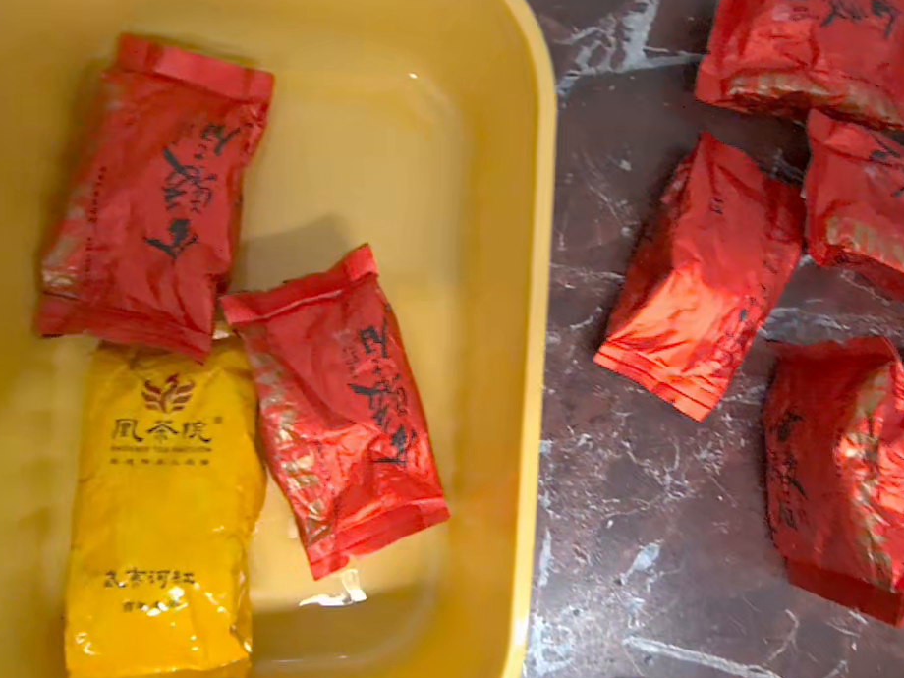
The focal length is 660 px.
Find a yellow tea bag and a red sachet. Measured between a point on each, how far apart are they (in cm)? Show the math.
Yellow tea bag: at (169, 495), depth ≈ 20.3 cm
Red sachet: at (137, 266), depth ≈ 21.0 cm
Difference across the image ≈ 6.8 cm
Depth difference = 21.0 - 20.3 = 0.7 cm
Total distance = √(difference across the image² + depth difference²) = √(6.8² + 0.7²) = 6.8 cm
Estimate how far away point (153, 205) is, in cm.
20.8
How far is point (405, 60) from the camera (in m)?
0.25
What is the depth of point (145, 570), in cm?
19.8
